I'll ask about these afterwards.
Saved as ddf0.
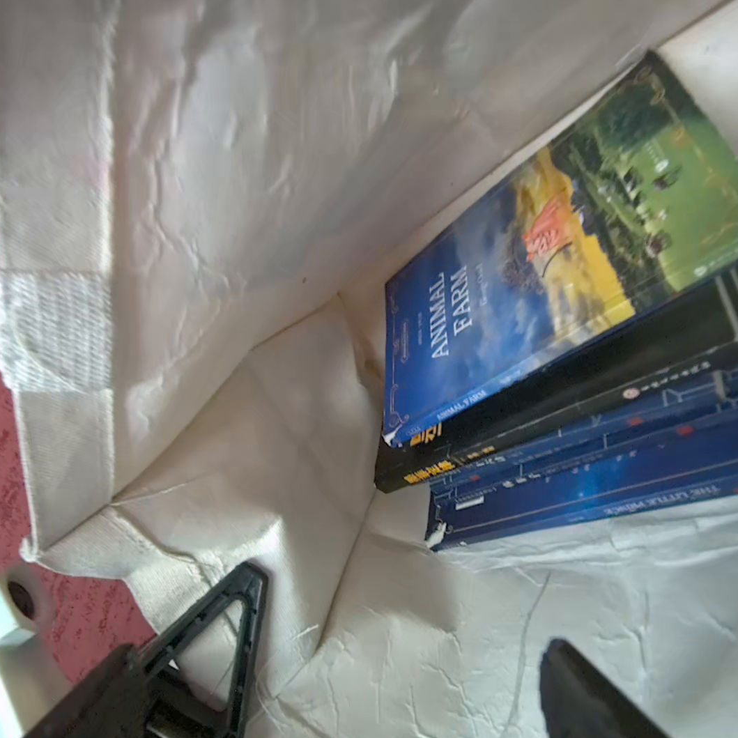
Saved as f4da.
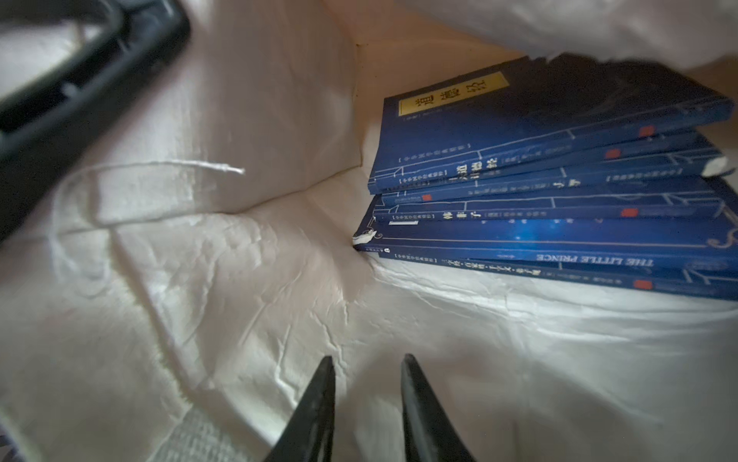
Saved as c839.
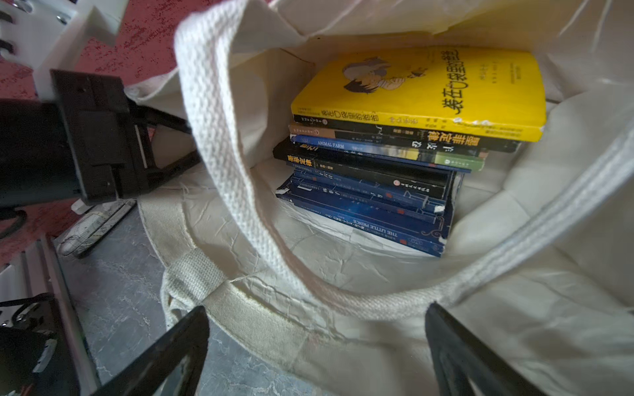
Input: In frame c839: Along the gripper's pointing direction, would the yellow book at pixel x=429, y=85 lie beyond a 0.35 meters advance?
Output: no
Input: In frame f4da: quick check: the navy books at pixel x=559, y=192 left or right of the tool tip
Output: right
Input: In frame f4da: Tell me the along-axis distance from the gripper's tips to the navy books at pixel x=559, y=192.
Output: 0.071 meters
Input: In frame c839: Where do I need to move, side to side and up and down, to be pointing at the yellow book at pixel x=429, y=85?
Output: 0.107 meters right / 0.080 meters up
